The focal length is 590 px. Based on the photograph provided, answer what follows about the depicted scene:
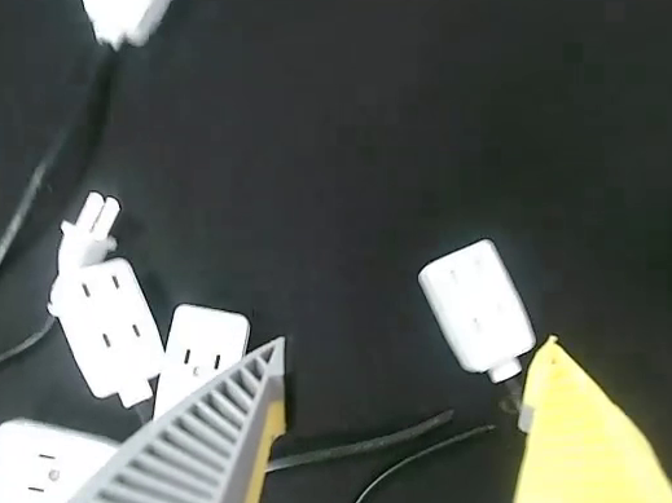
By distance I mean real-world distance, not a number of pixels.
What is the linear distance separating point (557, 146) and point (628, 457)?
215 millimetres

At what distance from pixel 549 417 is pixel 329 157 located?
18.6 cm

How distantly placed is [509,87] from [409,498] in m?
0.19

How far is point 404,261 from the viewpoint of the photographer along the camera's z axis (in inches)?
10.25

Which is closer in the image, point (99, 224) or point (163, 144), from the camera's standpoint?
point (99, 224)

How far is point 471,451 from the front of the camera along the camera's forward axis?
24.4 centimetres

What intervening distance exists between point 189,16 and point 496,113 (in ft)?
0.50

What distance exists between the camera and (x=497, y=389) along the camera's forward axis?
0.25 m

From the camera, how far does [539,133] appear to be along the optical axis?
280 mm

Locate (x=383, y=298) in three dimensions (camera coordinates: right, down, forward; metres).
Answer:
(0.021, 0.020, 0.256)

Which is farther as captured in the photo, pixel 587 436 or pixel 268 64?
pixel 268 64

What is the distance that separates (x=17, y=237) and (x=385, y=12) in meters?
0.20

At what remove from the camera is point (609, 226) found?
27.2cm

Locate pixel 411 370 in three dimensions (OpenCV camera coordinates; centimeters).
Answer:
(3.2, 5.1, 25.0)

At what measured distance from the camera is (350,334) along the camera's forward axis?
25.1cm

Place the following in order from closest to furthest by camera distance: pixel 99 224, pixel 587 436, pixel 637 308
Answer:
pixel 587 436 → pixel 99 224 → pixel 637 308

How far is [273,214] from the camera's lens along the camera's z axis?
0.26 m

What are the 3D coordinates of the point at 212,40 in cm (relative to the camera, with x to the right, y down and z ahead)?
(-5.8, -10.0, 28.0)

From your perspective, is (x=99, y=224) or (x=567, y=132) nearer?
(x=99, y=224)

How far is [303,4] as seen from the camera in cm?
28.8

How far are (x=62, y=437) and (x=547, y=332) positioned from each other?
200mm

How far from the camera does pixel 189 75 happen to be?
0.900ft

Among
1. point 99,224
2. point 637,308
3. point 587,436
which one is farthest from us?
point 637,308
